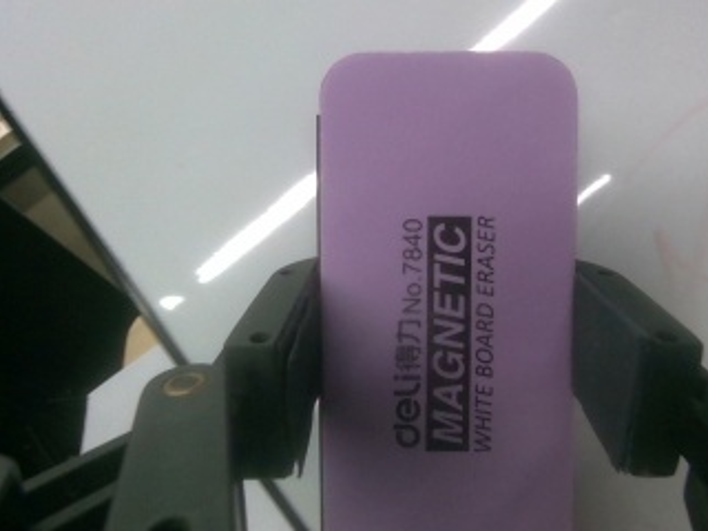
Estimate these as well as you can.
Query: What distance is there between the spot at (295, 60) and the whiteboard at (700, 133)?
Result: 10.2 cm
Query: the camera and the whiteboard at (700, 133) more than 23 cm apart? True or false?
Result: false
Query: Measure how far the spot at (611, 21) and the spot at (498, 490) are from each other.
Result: 11.1 cm
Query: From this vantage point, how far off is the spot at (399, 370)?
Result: 8.5 cm
